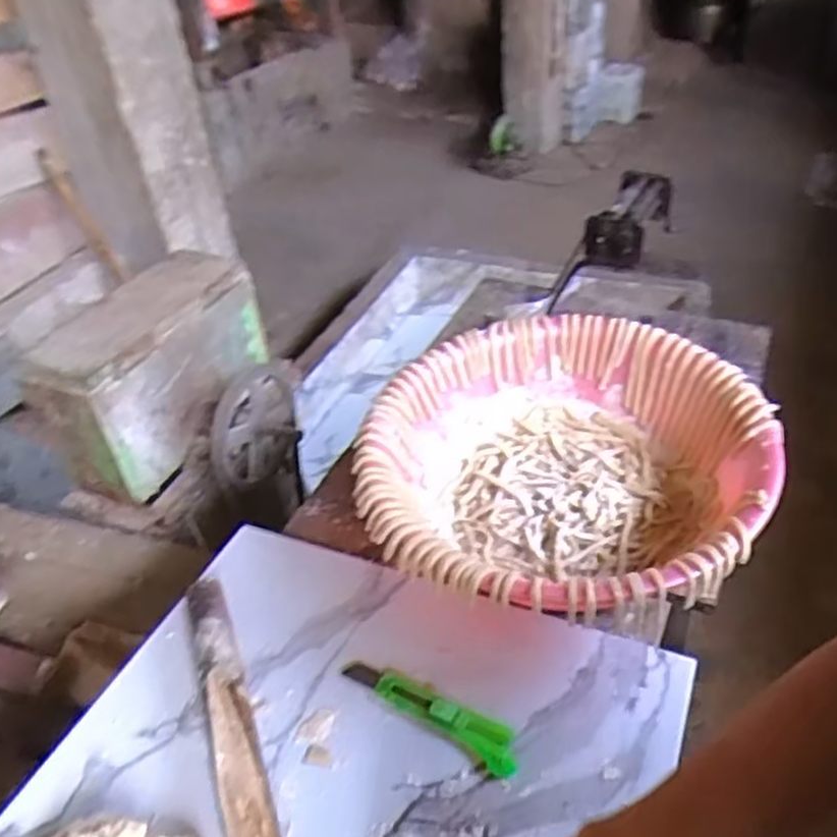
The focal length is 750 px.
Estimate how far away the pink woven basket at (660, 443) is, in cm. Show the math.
Opposite edges: (353, 466), (787, 466)
True size parallel to the image plane ≈ 47.1 cm
Size in pixels = 787 − 353 = 434 px
Depth = focal length × true size / size in pixels = 750 × 47.1 / 434 = 81.4 cm
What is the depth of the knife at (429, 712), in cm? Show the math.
Opposite edges: (353, 662), (514, 773)
True size parallel to the image plane ≈ 17.1 cm
Size in pixels = √((514 − 353)² + (773 − 662)²) = 196 px
Depth = focal length × true size / size in pixels = 750 × 17.1 / 196 = 65.4 cm
